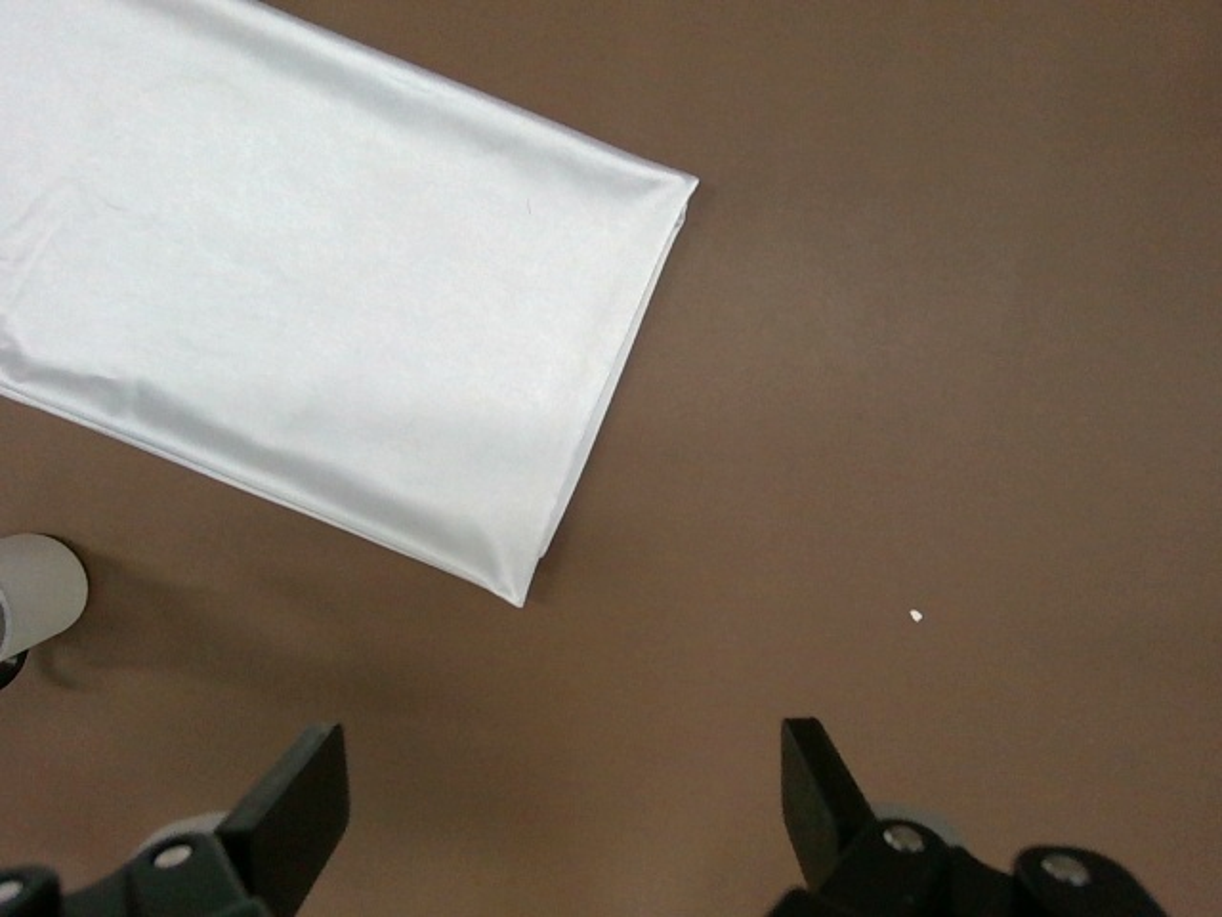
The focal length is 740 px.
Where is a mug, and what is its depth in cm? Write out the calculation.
Location: (39, 591)
Edge pixels: (44, 535), (44, 640)
Apparent size = 640 - 535 = 105 px
Real size: about 8.3 cm
Depth = focal length * real size / apparent size = 740 * 8.3 / 105 = 58.5 cm
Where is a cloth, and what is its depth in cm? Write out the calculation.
Location: (325, 289)
Edge pixels: (197, 471), (366, 51)
Apparent size = sqrt((366 - 197)^2 + (471 - 51)^2) = 453 px
Real size: about 34.8 cm
Depth = focal length * real size / apparent size = 740 * 34.8 / 453 = 56.8 cm
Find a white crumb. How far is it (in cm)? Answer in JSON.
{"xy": [917, 616], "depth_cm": 59.2}
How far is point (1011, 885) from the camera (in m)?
0.10
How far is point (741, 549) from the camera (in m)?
0.59
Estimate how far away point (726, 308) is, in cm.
56.7
